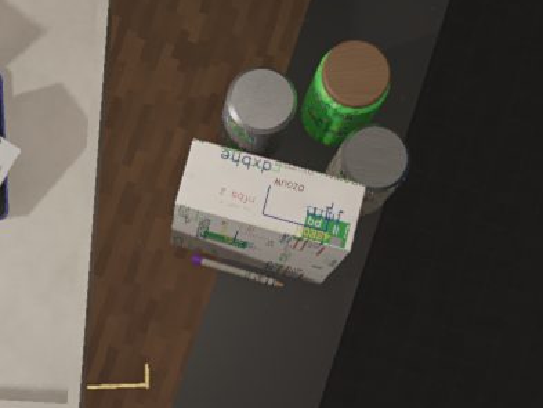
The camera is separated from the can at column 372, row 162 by 4.2 ft.
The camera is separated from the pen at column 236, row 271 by 4.5 ft.
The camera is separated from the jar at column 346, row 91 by 4.2 ft.
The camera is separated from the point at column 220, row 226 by 4.0 ft.
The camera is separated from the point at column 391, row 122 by 4.7 ft.
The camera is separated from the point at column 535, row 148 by 7.8 ft.
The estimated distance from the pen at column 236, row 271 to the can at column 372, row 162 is 0.6 ft.
